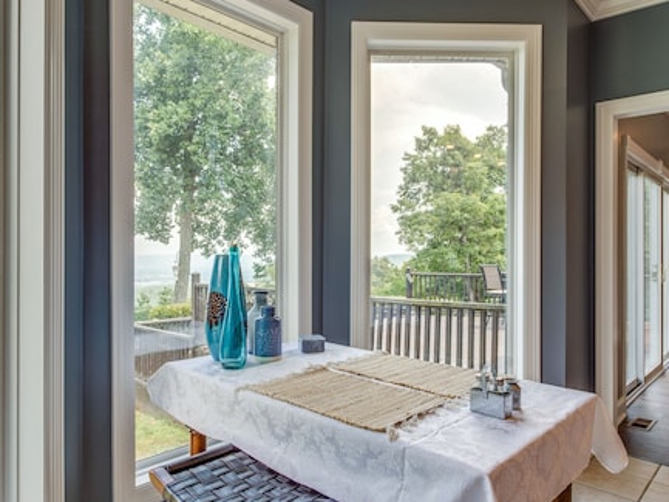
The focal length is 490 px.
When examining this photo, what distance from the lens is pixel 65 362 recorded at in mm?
1507

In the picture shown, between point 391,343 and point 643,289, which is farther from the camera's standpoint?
point 643,289

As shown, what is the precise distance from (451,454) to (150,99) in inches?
65.4

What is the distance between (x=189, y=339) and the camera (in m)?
2.07

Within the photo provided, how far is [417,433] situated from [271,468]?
19.1 inches

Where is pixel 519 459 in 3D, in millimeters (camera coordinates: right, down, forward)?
(381, 430, 1010)

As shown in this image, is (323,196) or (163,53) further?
(323,196)

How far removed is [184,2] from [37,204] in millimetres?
1100

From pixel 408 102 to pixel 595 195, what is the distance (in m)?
1.26

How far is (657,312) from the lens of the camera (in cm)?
472

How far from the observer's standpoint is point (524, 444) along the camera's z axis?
1.05 metres

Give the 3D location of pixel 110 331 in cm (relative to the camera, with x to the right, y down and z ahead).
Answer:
(-78, 28, 167)

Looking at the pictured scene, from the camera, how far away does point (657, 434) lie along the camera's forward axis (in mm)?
3162

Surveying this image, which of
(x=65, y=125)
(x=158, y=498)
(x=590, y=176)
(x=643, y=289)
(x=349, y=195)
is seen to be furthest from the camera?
(x=643, y=289)

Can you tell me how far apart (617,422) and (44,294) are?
11.1ft

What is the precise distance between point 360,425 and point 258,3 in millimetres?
1877

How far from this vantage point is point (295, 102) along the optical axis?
7.77 feet

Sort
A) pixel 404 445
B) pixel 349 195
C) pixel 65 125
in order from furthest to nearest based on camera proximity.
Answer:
pixel 349 195 > pixel 65 125 > pixel 404 445

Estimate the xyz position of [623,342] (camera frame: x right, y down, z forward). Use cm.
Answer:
(185, 59, 317)

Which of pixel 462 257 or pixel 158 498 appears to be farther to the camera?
pixel 462 257

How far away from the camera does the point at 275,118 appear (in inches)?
94.7

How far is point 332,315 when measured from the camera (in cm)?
248

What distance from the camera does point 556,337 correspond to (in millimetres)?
2580
